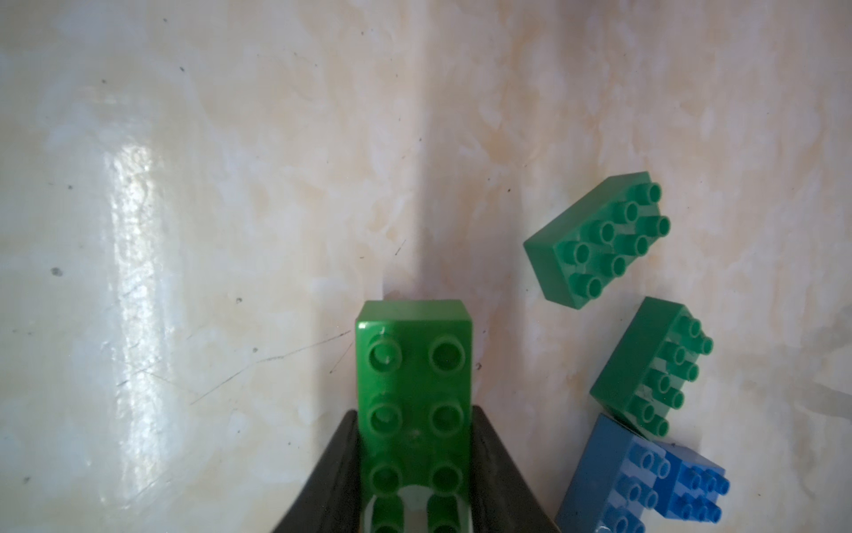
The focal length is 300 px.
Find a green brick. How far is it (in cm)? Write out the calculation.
Position in the image: (584, 250)
Opposite edges: (540, 285), (661, 192)
Span in the image = √((661 - 540)² + (285 - 192)²) = 153 px
Real span ≈ 6.8 cm
Depth = focal length × real span / span in the image = 300 × 6.8 / 153 = 13.3 cm
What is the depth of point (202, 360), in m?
0.100
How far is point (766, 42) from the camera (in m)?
0.195
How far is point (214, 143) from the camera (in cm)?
9.6
